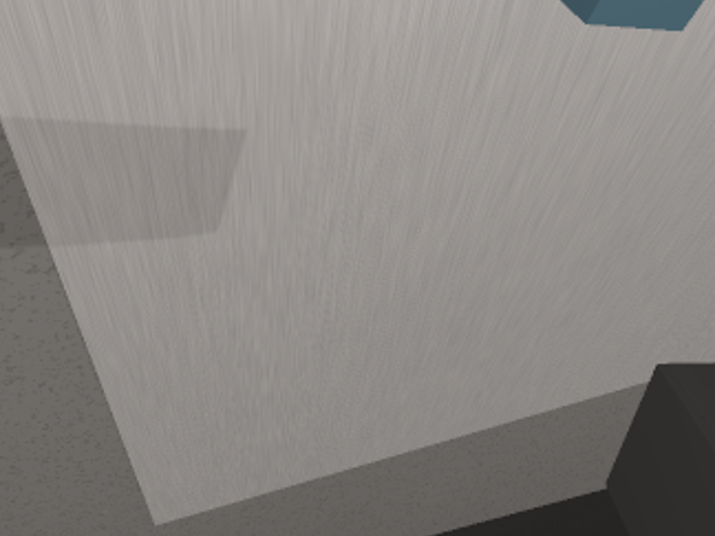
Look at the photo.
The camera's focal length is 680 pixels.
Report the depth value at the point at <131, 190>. 12.4 cm
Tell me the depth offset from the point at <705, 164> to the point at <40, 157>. -8.2 cm
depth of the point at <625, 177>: 18.4 cm
